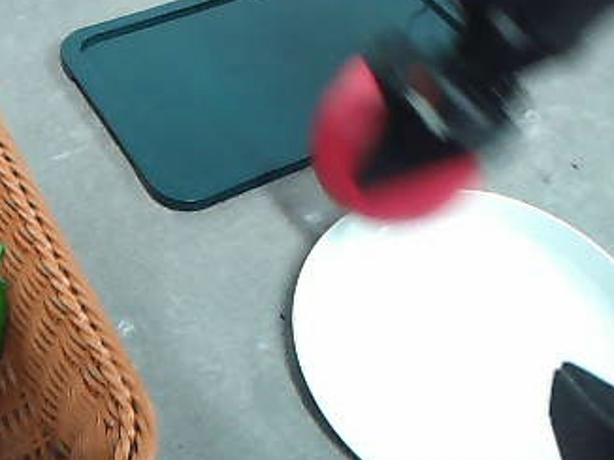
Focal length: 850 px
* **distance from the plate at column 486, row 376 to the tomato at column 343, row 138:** 13.8cm
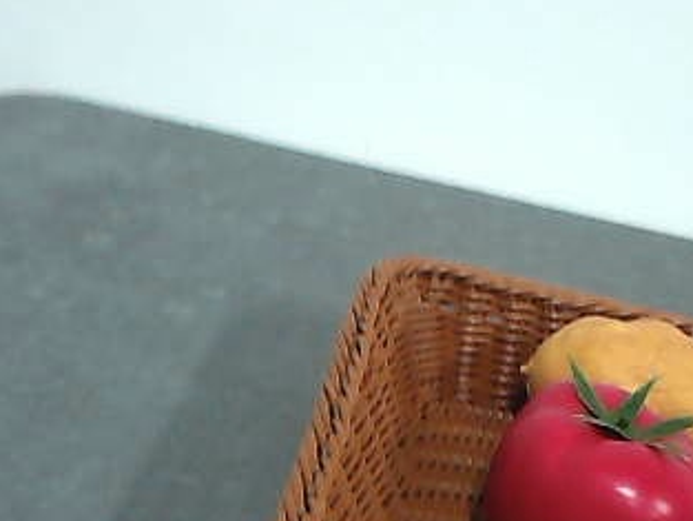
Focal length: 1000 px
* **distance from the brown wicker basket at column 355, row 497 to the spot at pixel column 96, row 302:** 21.4cm
